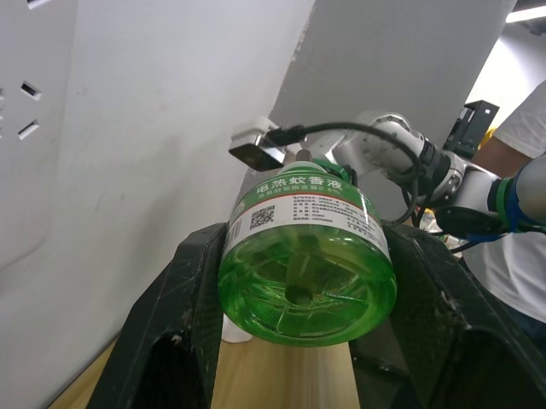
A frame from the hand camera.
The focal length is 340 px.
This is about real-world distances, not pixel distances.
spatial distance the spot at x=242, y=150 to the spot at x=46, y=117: 170mm
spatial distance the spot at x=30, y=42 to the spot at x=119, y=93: 92mm
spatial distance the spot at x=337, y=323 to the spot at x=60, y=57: 126mm
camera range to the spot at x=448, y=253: 71mm
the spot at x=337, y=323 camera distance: 85mm
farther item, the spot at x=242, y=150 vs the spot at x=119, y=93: the spot at x=242, y=150
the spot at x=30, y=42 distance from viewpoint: 104mm
